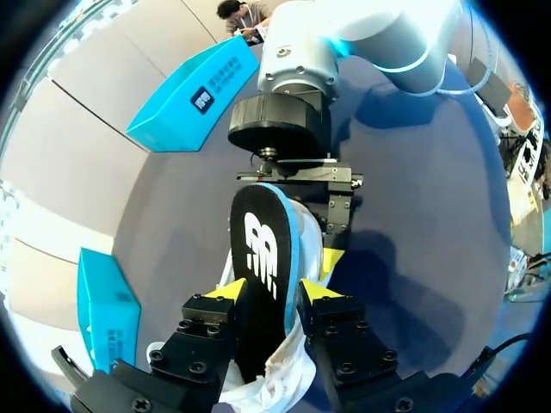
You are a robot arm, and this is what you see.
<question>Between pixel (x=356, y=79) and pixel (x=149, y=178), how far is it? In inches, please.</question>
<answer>About 24.2 inches, straight-line.</answer>
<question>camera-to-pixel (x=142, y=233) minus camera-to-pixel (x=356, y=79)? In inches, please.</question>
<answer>Pixel (x=142, y=233) sits 3.9 inches further back.</answer>
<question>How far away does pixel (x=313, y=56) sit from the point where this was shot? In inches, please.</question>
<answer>I'd estimate 5.2 inches.</answer>
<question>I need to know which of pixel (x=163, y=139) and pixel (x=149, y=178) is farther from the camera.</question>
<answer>Pixel (x=149, y=178) is the farther one.</answer>
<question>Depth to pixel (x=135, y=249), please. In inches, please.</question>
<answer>Depth: 14.9 inches.</answer>
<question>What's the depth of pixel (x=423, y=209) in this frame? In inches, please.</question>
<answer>About 6.8 inches from the camera.</answer>
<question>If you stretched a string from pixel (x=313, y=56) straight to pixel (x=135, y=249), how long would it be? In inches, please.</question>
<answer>I get 21.5 inches.</answer>
